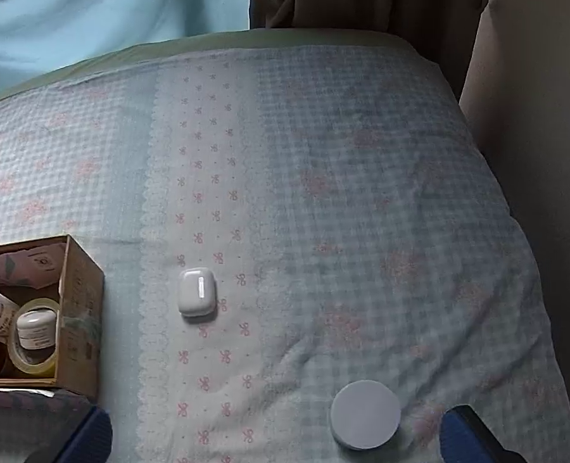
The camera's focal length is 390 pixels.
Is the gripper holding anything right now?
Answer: No, nothing
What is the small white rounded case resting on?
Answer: A patterned cloth
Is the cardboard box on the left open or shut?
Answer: Open
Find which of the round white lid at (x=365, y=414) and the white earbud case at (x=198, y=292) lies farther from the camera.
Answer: white earbud case
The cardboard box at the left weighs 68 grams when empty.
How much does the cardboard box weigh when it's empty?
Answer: 68 grams
